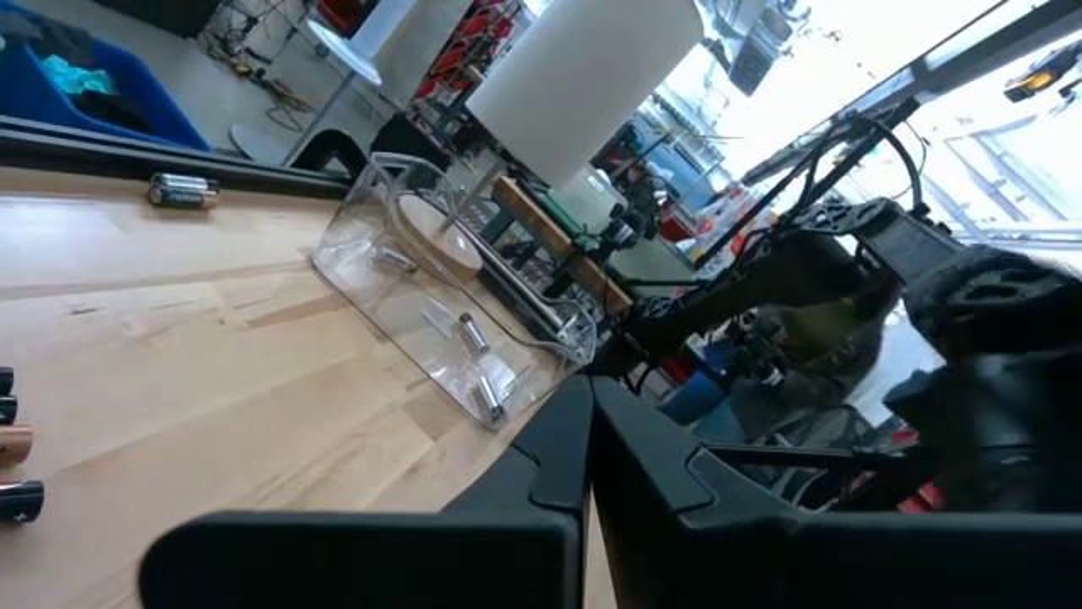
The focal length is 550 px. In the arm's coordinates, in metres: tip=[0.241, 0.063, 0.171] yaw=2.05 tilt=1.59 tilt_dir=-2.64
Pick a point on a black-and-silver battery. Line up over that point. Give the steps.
Black-and-silver battery: pixel (27, 498)
Spot straight below the gripper: below the picture
Gap right in the picture ≈ -0.096 m
Gap up in the picture ≈ 0.062 m
Picture right, in the arm's axes = (cos(yaw), sin(yaw)) = (cos(2.05), sin(2.05)) = (-0.461, 0.887)
Picture up, in the arm's axes = (-sin(yaw), cos(yaw)) = (-0.887, -0.461)
Move = gap right × picture right + gap up × picture up = -0.096 × (-0.461, 0.887) + 0.062 × (-0.887, -0.461) = (-0.011, -0.114) m
Target = tip + move = (0.241, 0.063) + (-0.011, -0.114) = (0.230, -0.051) m
Distance to move = √((-0.011)² + (-0.114)²) = 0.115 m
Lined up to begin with (within 0.02 m)? 0.115 ≥ 0.02, so no
